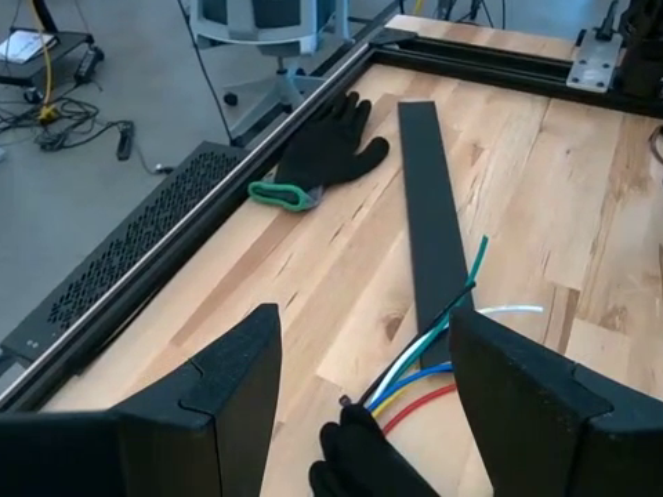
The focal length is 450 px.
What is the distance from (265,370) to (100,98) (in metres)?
2.968

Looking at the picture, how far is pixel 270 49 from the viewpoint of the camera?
1.688 m

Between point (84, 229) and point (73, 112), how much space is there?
104.1cm

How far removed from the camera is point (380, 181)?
0.530 m

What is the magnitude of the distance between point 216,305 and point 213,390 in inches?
14.85

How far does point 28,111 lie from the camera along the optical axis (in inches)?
100.14

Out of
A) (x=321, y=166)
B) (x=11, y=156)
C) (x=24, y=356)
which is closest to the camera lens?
(x=321, y=166)

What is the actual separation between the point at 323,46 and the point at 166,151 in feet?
3.138

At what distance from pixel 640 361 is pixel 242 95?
93.19 inches

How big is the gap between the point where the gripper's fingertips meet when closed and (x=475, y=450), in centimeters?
26.9

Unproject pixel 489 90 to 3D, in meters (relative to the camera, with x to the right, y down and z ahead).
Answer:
(0.227, -0.227, 0.642)

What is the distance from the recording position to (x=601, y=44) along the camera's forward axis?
2.152 ft

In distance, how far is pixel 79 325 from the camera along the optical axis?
403 millimetres

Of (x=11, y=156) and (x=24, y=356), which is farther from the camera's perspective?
(x=11, y=156)

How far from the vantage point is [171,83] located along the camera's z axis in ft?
8.701

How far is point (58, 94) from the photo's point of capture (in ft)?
8.699

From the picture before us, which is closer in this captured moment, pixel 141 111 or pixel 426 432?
pixel 426 432

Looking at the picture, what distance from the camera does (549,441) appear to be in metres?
0.067

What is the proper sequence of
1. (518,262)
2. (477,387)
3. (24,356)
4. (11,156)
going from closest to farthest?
(477,387) → (518,262) → (24,356) → (11,156)

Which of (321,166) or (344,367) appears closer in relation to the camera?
(344,367)

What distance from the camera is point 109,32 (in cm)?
318.7

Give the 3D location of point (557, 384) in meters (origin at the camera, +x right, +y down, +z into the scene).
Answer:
(0.034, 0.021, 0.067)

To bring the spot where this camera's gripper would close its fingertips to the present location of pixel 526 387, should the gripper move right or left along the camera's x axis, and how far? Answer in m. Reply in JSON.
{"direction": "right", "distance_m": 0.022}

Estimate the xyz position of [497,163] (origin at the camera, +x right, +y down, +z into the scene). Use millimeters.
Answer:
(199, -101, 535)

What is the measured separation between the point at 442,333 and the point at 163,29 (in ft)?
11.372

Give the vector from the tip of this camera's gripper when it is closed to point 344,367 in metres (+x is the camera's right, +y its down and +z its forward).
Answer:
(0.001, 0.080, 0.267)

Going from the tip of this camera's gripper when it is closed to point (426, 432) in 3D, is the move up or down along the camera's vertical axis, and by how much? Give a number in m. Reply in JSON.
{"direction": "down", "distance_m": 0.119}
